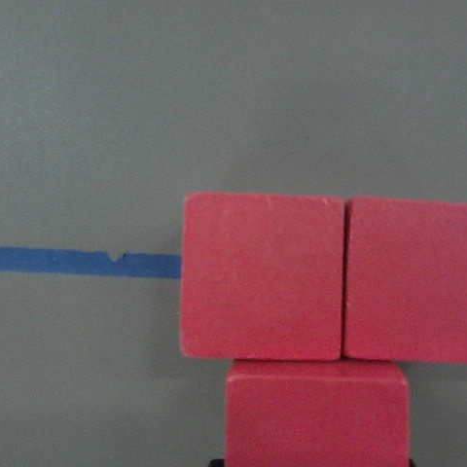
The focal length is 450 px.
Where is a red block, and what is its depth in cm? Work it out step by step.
Pixel: (426, 279)
Opposite edges: (423, 361), (428, 201)
Apparent size = √((428 - 423)² + (361 - 201)²) = 160 px
True size ≈ 5.0 cm
Depth = focal length · true size / apparent size = 450 · 5.0 / 160 = 14.1 cm
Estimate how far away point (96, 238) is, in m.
0.18
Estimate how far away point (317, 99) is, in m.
0.19
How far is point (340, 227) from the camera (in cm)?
14.1
